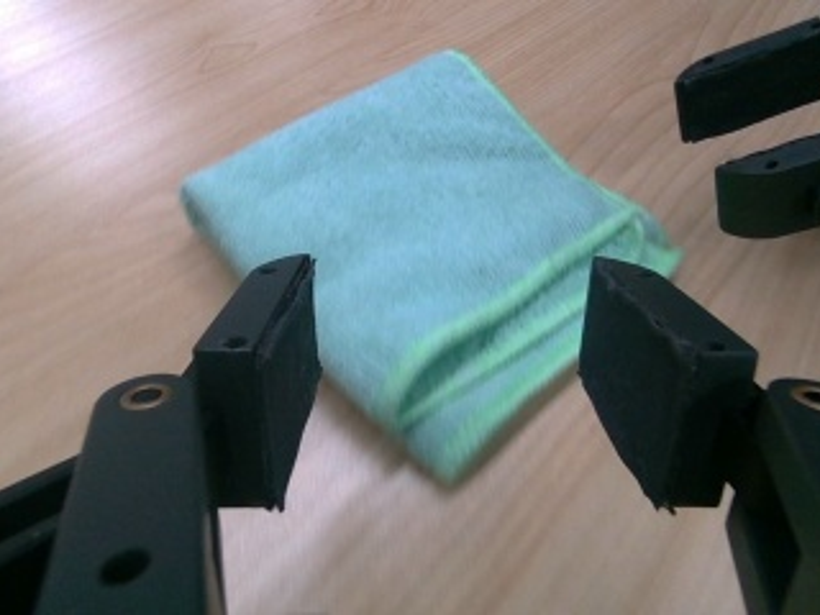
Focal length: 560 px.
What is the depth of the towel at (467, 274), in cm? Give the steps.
Physical size: about 12.5 cm
Endpoints: (310, 114), (562, 370)
Size in the image = sqrt((562 - 310)^2 + (370 - 114)^2) = 359 px
Distance from the camera = focal length * physical size / size in the image = 560 * 12.5 / 359 = 19.5 cm
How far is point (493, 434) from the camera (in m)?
0.17
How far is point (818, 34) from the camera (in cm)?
15.5
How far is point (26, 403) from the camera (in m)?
0.16
